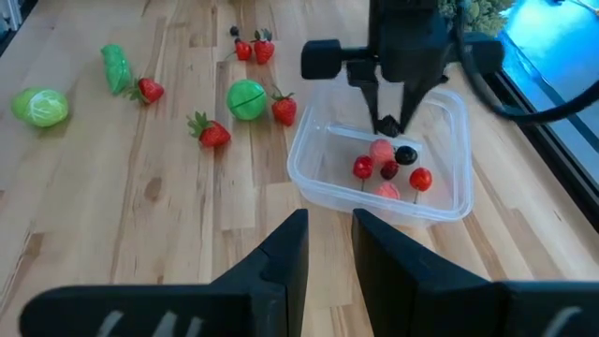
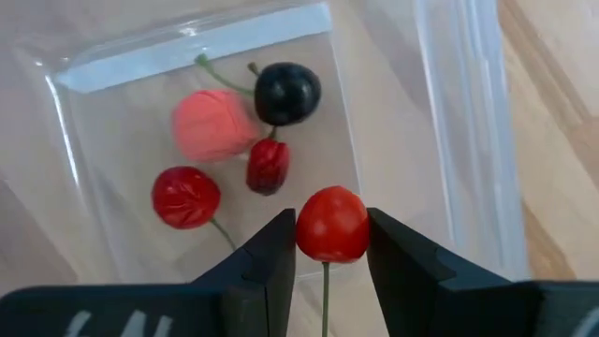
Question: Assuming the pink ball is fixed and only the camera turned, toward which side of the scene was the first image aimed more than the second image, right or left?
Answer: left

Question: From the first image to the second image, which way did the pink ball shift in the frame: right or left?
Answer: left

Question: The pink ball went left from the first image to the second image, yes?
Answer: yes

